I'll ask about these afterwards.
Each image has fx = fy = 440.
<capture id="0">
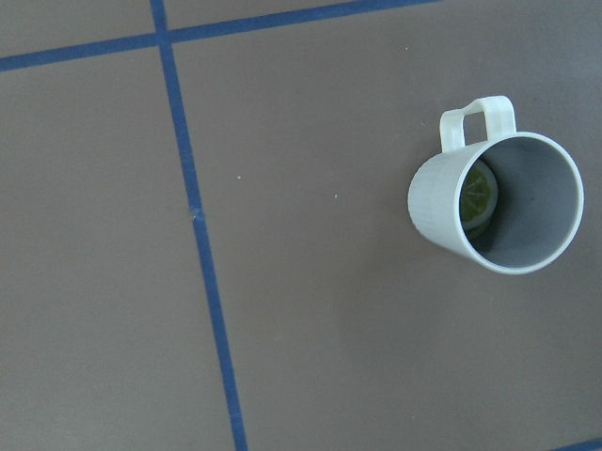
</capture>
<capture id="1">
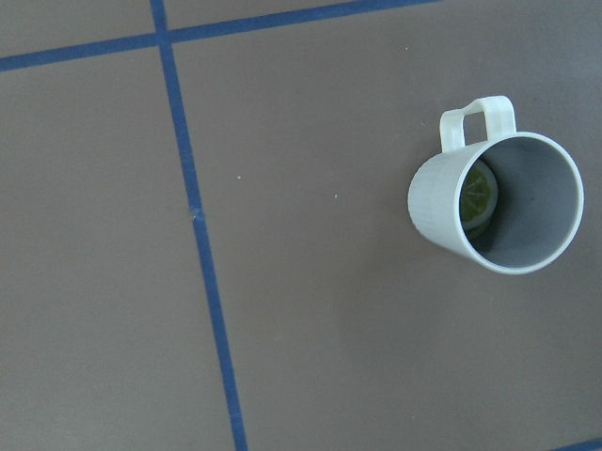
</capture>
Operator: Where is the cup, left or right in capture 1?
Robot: right
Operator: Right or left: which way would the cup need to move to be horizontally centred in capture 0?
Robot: left
